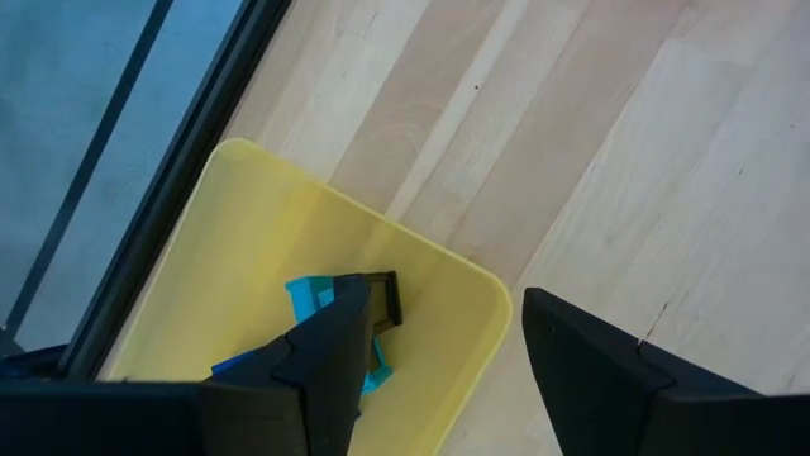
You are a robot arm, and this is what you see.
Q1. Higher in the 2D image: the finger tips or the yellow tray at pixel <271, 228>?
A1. the yellow tray at pixel <271, 228>

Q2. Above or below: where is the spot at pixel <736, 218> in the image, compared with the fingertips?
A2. above

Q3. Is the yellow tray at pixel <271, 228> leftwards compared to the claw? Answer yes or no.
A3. yes

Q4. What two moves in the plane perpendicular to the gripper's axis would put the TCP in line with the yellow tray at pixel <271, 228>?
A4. left: 10.9 centimetres, down: 4.3 centimetres

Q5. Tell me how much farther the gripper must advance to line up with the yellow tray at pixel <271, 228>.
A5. 18.1 centimetres

